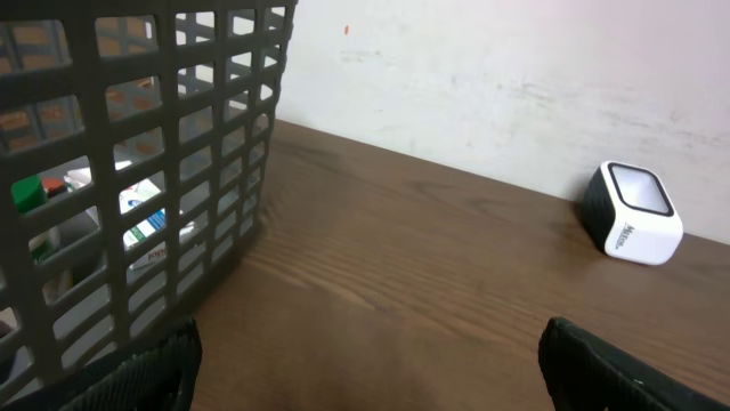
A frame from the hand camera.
Which is nearer to us in this shot, pixel (234, 155) or pixel (382, 48)? Answer in a sentence. -> In this photo, of pixel (234, 155) and pixel (382, 48), the one closer to the camera is pixel (234, 155).
Pixel (694, 87) — depth? [m] Answer in a sentence. -> The camera's distance to pixel (694, 87) comes out to 0.470 m.
Looking at this photo, what's the depth of pixel (548, 94)? [m] Answer in a sentence. -> From where the picture was taken, pixel (548, 94) is about 0.511 m away.
Between pixel (349, 322) and pixel (144, 249), which is further from where the shot was taken? Answer in a sentence. -> Checking pixel (144, 249) against pixel (349, 322), the farther from the camera turns out to be pixel (349, 322).
how far is pixel (382, 48) from pixel (144, 249) in real life
[m] Answer in a sentence. -> From pixel (144, 249) to pixel (382, 48) it is 0.460 m.
i need the depth for pixel (654, 30)
[m] Answer in a sentence. -> The distance between the lens and pixel (654, 30) is 0.451 m.
If you stretched a string from pixel (548, 94) straight to pixel (654, 30), how long would it be? [m] Answer in a sentence. -> Pixel (654, 30) lies at a distance from pixel (548, 94) of about 0.134 m.
